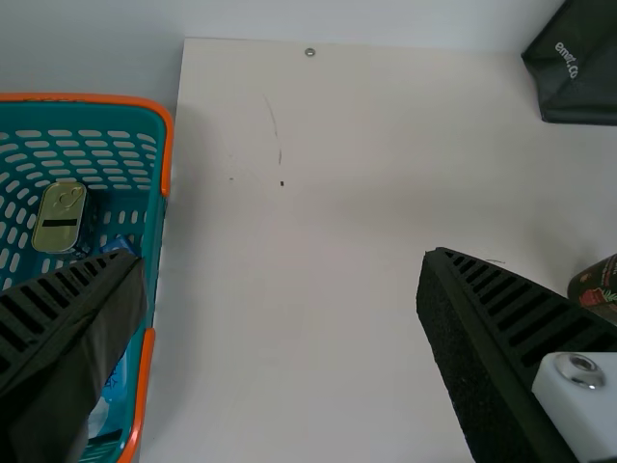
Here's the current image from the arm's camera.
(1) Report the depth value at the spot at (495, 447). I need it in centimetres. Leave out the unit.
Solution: 7
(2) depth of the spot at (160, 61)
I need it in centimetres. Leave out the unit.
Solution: 53
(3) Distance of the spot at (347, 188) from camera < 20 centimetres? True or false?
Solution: False
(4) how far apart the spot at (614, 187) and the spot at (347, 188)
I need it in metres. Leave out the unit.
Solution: 0.34
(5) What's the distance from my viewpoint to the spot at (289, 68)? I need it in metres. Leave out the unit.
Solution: 0.50
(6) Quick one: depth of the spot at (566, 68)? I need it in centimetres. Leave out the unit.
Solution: 48
